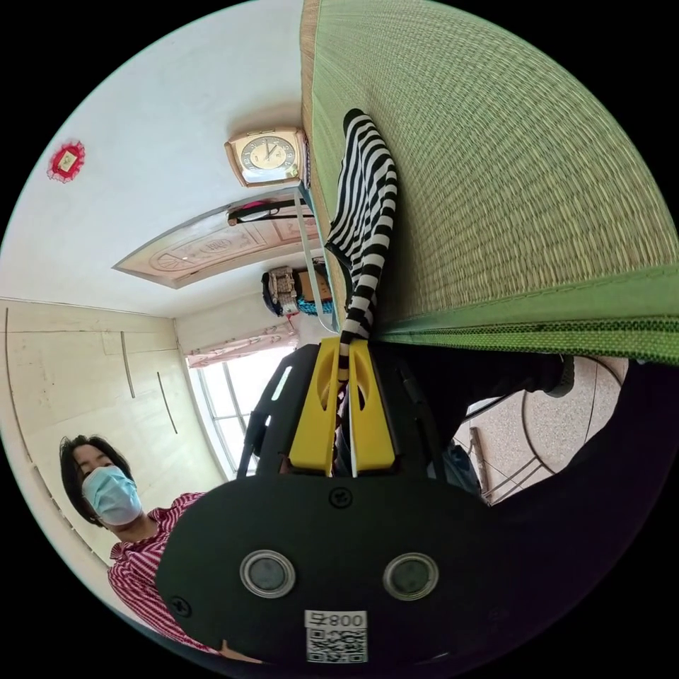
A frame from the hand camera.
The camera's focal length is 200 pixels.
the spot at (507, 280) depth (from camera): 4 inches
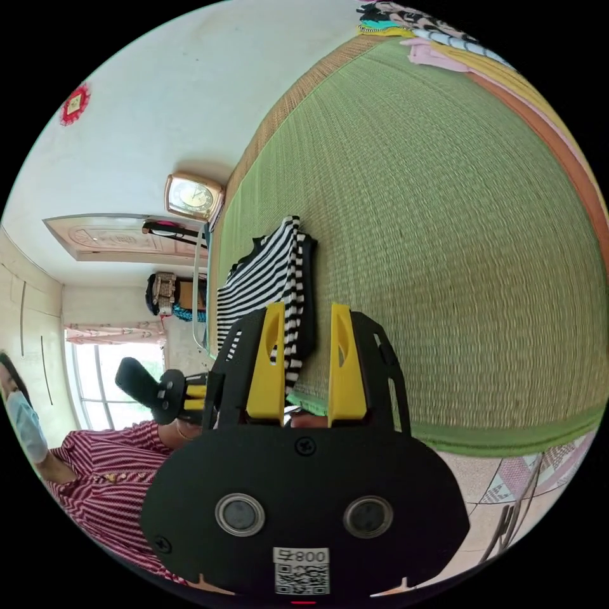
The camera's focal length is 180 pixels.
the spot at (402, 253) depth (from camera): 7 inches
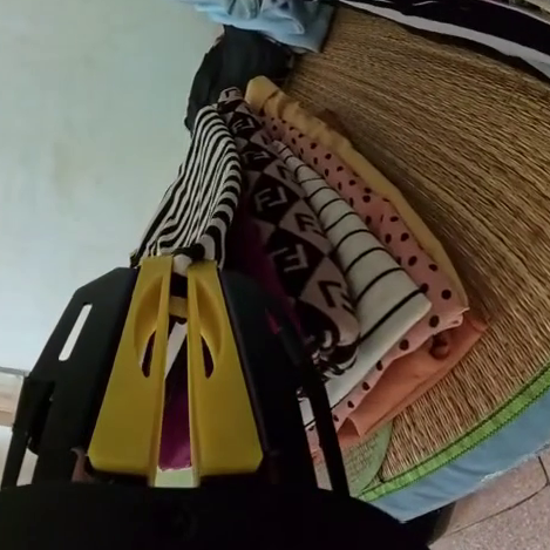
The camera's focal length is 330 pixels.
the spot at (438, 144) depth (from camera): 16 inches
